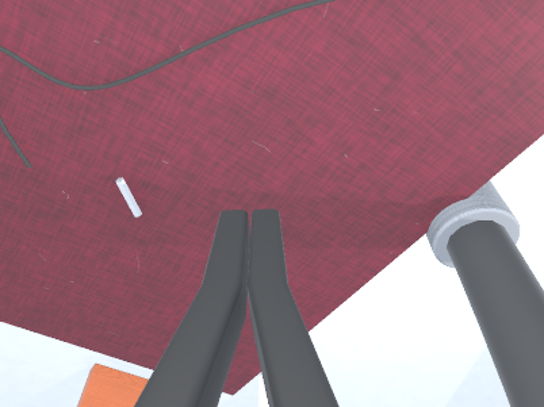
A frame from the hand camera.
1. How big is the sideways gap from the hand to the driver bit @ column 129, row 196, and which way? Use inches.
left by 5.4 inches
2. Relative to the gripper, how far over to the left or right is the spot at pixel column 83, row 87? Use inches.
left by 6.0 inches
3. How far must I push the gripper forward so the fingertips line up with the spot at pixel column 409, row 111? Use inches.
approx. 9.4 inches
